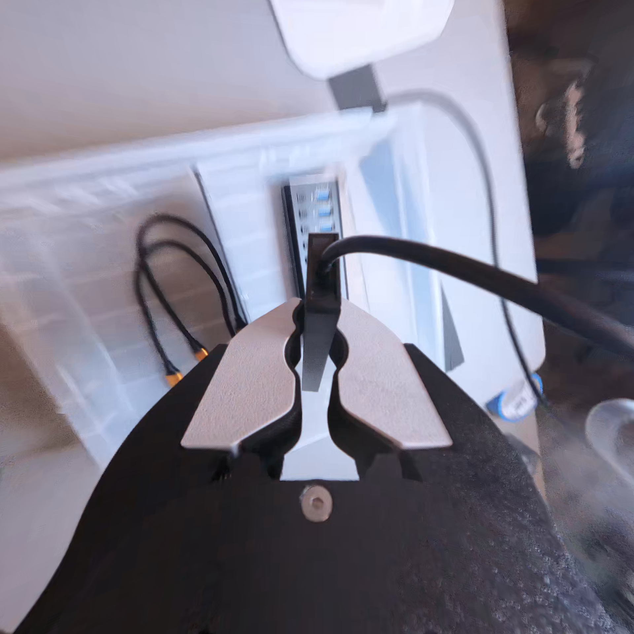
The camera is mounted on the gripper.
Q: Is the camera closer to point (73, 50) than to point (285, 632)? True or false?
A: False
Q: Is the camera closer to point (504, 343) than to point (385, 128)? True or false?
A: False
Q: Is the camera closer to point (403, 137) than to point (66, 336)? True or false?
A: True
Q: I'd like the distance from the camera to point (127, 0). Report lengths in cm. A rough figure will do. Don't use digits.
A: Nineteen centimetres
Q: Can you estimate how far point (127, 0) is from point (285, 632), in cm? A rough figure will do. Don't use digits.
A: Thirty-four centimetres
